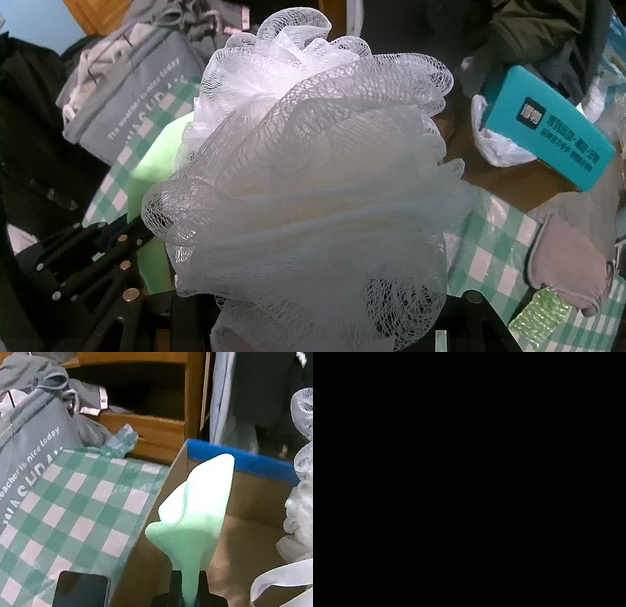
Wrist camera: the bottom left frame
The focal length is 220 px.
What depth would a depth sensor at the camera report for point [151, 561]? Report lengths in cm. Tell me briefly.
Its depth is about 18.7 cm.
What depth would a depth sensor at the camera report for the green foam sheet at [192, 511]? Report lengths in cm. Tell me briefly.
Its depth is about 11.6 cm.
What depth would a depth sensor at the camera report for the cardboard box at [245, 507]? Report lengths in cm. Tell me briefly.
Its depth is about 26.5 cm.
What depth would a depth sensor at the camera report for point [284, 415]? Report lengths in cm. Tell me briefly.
Its depth is about 45.4 cm.
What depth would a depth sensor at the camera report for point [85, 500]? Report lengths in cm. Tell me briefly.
Its depth is about 34.0 cm.
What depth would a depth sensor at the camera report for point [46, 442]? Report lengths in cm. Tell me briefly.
Its depth is about 41.0 cm.
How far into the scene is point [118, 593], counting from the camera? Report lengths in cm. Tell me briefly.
It's roughly 13.5 cm from the lens.
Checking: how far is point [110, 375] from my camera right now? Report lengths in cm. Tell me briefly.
Roughly 84.4 cm.
